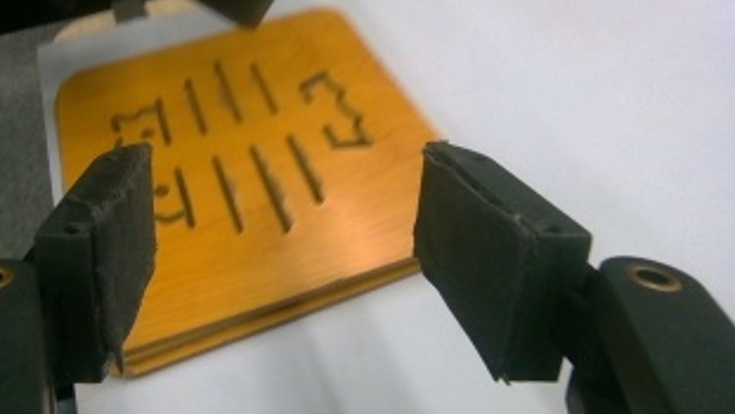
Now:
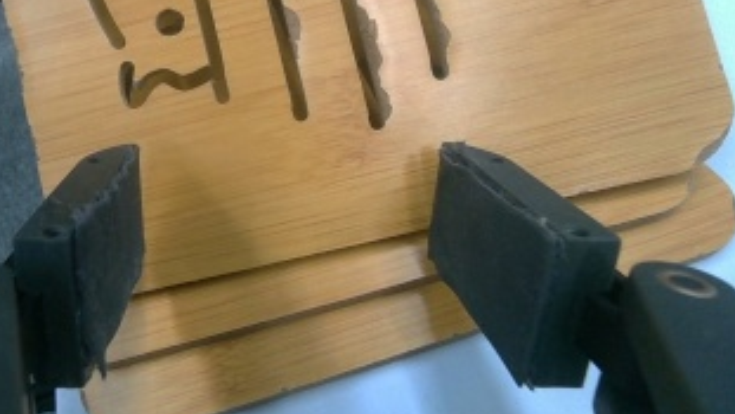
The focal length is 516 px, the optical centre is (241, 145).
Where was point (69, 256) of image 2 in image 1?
on the gripper
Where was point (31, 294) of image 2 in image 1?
on the gripper
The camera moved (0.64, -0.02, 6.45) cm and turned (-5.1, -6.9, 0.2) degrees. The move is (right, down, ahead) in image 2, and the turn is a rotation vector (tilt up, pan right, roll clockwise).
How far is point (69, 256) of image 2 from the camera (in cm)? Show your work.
Match in image 1: it moves with the camera, so can't triangulate
Depth by eye ≈ 6.2 cm
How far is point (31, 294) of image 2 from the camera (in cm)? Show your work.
Match in image 1: it moves with the camera, so can't triangulate
Depth by eye ≈ 6.3 cm
